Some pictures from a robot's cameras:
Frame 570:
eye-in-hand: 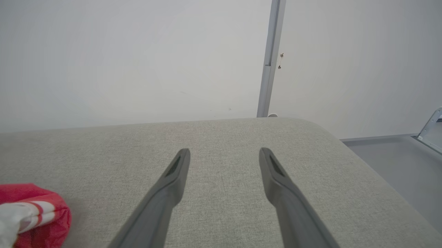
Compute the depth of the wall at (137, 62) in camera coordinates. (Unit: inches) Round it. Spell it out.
nineteen inches
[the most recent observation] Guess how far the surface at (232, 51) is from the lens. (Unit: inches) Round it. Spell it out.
twenty inches
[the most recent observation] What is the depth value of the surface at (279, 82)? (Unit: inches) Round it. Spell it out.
twenty-six inches
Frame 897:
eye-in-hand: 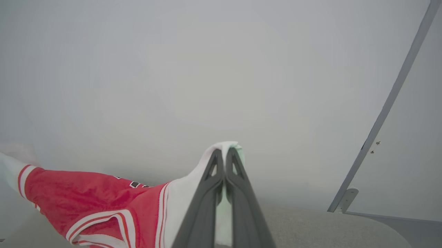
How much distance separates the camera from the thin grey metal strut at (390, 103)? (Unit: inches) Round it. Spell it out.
sixteen inches
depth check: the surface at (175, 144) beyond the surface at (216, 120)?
yes
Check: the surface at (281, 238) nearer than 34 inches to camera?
yes
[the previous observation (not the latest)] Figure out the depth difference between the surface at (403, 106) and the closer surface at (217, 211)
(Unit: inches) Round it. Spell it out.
twenty-five inches
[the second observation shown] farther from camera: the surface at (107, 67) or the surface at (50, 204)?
the surface at (107, 67)
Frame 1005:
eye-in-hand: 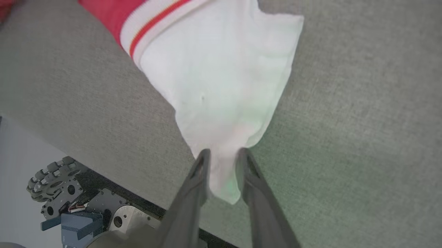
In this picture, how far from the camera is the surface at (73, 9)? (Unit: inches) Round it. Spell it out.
six inches
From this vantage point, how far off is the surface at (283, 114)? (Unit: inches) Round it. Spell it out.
five inches
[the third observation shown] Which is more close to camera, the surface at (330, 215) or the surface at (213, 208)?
the surface at (330, 215)
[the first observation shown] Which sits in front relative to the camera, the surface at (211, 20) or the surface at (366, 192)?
the surface at (366, 192)
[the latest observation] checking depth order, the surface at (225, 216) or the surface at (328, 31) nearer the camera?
the surface at (328, 31)
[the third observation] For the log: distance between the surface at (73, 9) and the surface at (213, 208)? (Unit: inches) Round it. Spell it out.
nine inches
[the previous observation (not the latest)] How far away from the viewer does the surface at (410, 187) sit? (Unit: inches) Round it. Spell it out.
twenty-four inches
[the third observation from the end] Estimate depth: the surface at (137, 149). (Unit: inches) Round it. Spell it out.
twelve inches
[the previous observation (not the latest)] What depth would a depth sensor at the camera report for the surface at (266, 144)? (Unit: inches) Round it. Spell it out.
twenty-one inches
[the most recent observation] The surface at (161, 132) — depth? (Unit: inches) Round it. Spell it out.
six inches
